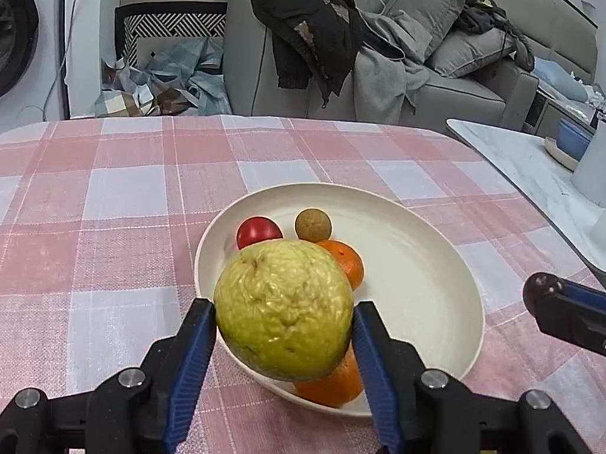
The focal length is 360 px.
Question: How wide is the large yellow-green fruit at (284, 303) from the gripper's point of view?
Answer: about 4.4 cm

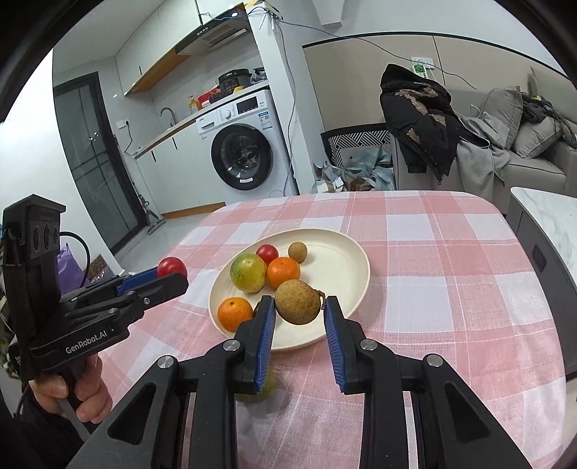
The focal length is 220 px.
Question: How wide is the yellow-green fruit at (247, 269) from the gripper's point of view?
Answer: about 4.3 cm

